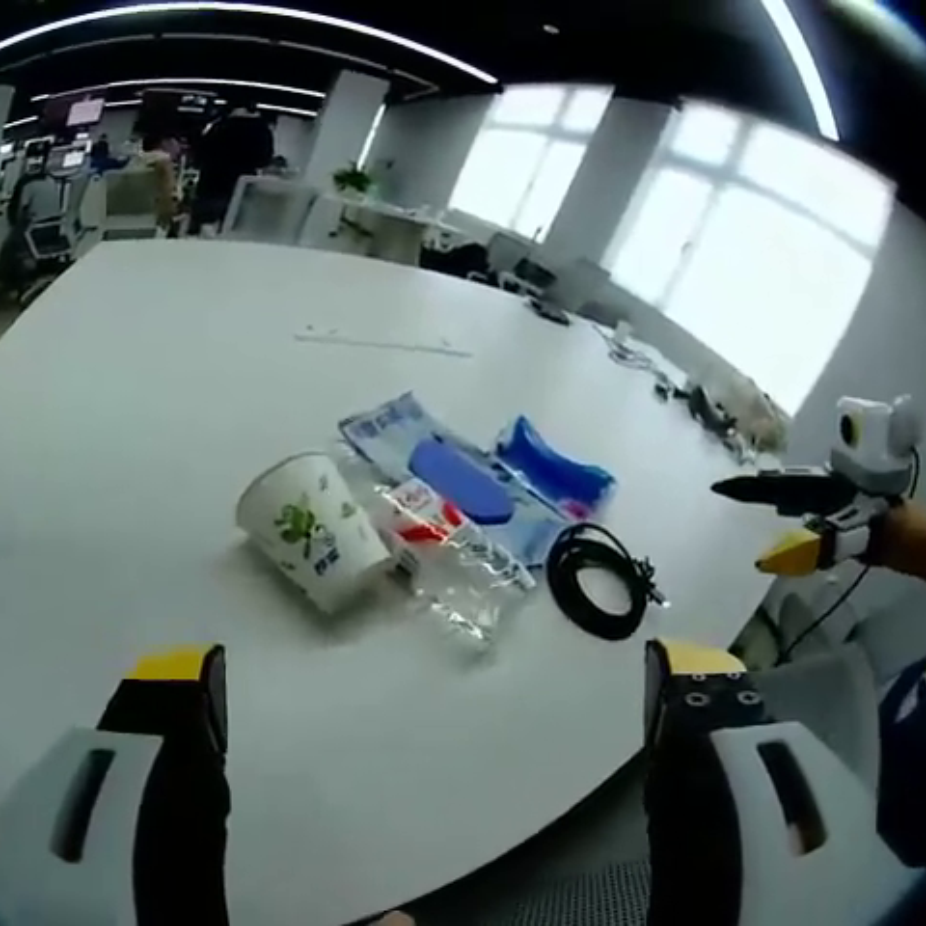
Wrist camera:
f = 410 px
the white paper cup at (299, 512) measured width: 2.3 in
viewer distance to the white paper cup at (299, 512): 8.6 in
